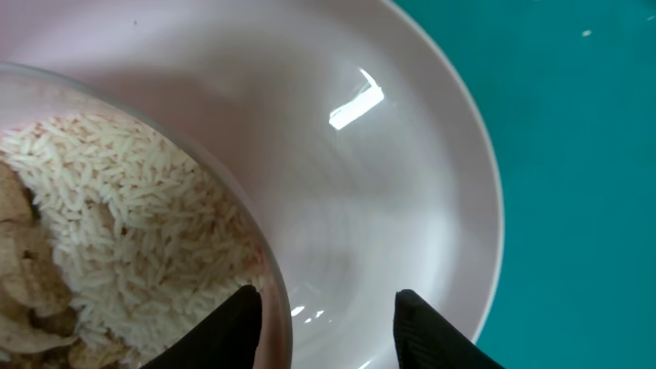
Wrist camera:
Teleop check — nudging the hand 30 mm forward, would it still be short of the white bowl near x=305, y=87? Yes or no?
Yes.

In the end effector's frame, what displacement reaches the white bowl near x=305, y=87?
7 mm left / 53 mm up / 44 mm forward.

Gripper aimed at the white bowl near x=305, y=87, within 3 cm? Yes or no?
No.

